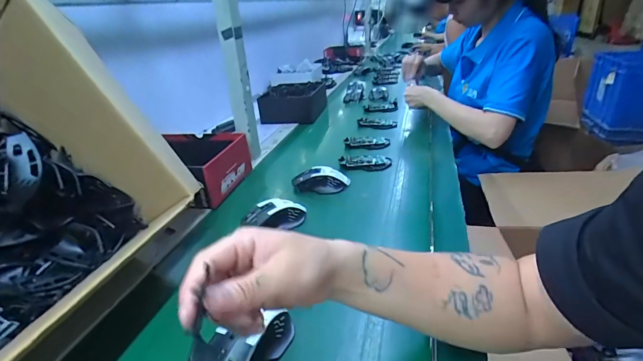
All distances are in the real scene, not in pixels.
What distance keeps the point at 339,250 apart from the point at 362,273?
2.7 cm

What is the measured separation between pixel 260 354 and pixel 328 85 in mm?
1342

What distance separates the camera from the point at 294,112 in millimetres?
1145

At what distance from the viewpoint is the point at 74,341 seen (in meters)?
0.435

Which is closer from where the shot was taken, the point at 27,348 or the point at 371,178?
the point at 27,348

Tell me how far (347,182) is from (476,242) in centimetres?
33.0

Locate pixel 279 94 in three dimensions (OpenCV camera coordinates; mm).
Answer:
(-136, -281, 1151)

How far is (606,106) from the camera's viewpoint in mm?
1900

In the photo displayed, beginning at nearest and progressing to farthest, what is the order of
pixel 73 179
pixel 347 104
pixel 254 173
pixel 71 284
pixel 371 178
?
pixel 71 284 < pixel 73 179 < pixel 371 178 < pixel 254 173 < pixel 347 104

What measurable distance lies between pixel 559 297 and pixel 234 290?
0.259m

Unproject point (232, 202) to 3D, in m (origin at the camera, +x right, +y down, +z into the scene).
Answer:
(-0.258, 0.065, 1.025)

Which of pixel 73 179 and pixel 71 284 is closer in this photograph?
pixel 71 284

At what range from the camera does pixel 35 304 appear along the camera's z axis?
0.378m

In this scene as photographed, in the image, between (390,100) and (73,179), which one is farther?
(390,100)

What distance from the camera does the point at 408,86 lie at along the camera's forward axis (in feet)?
3.441

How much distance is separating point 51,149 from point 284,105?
709mm

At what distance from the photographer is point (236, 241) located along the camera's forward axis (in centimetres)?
25.5

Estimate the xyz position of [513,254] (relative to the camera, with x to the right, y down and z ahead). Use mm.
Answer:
(421, 162, 774)

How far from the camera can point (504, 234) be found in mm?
780

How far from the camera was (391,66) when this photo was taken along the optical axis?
1.984 m

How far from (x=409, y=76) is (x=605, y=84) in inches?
63.35

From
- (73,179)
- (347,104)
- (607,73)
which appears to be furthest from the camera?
(607,73)

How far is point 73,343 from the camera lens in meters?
0.434
